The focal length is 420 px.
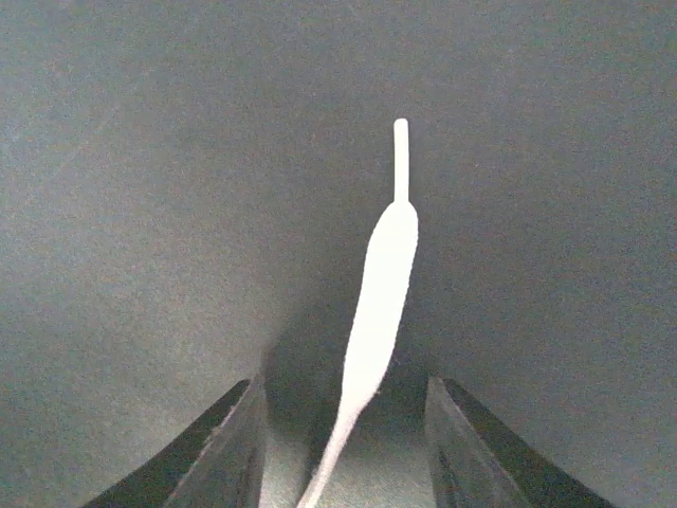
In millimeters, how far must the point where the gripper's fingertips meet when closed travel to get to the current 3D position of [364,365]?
9

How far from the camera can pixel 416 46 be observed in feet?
0.309

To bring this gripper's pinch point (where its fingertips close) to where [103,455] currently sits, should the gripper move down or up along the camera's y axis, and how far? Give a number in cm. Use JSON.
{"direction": "down", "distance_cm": 1.9}

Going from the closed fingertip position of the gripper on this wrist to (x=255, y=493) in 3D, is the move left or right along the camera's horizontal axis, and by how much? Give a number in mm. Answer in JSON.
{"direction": "left", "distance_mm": 19}

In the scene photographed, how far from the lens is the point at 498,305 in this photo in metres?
0.096

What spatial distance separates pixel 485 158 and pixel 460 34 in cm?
2.9

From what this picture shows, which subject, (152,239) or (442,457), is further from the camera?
(152,239)

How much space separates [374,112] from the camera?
3.77 inches

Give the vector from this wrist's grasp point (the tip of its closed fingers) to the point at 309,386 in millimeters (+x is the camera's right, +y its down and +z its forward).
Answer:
(-9, -1, 5)

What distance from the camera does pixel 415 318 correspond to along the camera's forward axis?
0.098 metres

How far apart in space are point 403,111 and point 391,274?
1.48 inches

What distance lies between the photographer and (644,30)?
0.295 feet

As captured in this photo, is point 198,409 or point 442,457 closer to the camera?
point 442,457

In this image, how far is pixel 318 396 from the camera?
0.330 feet

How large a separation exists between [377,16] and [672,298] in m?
0.093

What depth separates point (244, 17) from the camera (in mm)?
97

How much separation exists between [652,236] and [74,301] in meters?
0.139

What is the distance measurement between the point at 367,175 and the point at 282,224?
23mm

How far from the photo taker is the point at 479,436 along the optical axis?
6.3cm

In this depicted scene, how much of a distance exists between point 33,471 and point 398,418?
0.317ft

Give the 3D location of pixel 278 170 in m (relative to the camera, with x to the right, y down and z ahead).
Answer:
(-0.013, -0.020, 0.098)

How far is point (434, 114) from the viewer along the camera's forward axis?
0.310 ft

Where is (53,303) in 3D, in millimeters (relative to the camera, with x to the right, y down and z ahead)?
(-72, 12, 105)

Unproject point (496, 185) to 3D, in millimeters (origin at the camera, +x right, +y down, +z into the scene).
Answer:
(37, -16, 94)
